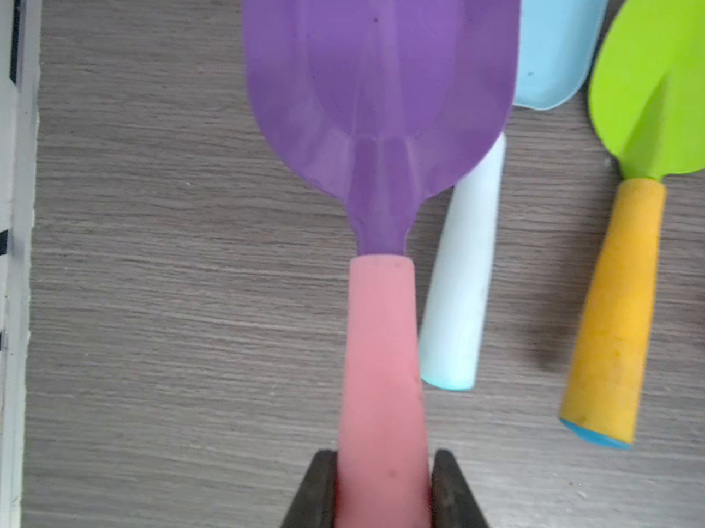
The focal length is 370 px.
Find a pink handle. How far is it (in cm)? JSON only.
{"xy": [384, 454], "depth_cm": 6.8}
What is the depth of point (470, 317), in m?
0.14
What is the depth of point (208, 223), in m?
0.17
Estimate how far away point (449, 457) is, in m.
0.07
